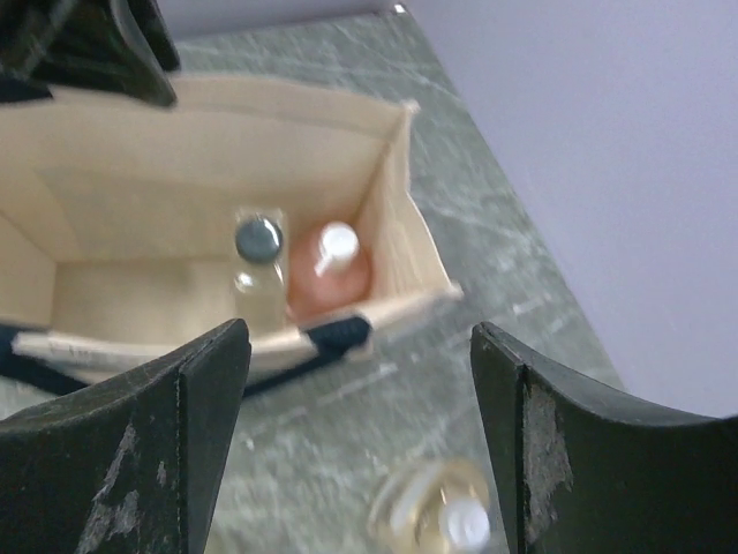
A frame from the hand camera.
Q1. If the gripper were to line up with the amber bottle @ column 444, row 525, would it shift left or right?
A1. The answer is right.

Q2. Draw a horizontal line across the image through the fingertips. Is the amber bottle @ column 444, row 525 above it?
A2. No.

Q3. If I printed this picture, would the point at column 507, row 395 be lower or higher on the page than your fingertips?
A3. The point at column 507, row 395 is lower in the picture.

